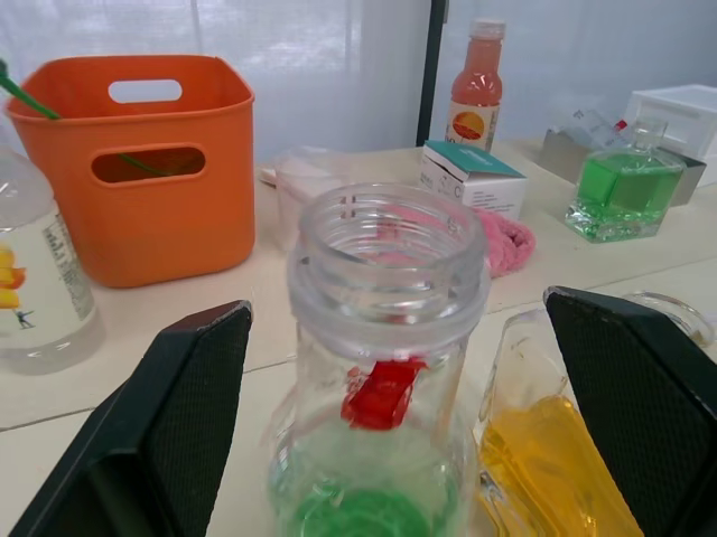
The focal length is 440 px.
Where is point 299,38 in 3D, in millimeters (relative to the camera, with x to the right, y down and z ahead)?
(-93, -355, 672)

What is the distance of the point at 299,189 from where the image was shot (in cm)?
40.1

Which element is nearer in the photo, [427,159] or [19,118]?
[19,118]

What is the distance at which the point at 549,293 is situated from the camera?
10.4 centimetres

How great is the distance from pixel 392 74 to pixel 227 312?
755 mm

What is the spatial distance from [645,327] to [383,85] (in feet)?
2.50

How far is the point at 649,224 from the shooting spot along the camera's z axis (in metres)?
0.47

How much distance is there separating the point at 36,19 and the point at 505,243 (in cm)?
63.0

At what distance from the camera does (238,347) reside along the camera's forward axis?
9.0 centimetres

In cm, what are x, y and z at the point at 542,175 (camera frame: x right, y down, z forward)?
(27.2, -13.8, 64.8)

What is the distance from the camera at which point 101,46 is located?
579 millimetres

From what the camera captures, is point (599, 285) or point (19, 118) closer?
point (19, 118)

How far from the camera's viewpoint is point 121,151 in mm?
305

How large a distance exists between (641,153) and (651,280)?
0.432 feet

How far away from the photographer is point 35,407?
0.931ft

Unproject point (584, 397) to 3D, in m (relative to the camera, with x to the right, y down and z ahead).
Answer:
(0.044, 0.026, 0.085)

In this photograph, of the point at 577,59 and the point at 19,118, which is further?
the point at 577,59

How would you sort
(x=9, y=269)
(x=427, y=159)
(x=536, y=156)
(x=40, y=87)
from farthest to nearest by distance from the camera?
(x=536, y=156) > (x=427, y=159) > (x=40, y=87) > (x=9, y=269)

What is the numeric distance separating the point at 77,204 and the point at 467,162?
36.5 cm

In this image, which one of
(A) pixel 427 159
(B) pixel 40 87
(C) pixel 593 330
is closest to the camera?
(C) pixel 593 330

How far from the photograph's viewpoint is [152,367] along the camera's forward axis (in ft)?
0.22

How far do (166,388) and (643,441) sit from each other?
0.07 m

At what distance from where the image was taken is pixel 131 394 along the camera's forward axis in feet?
0.20
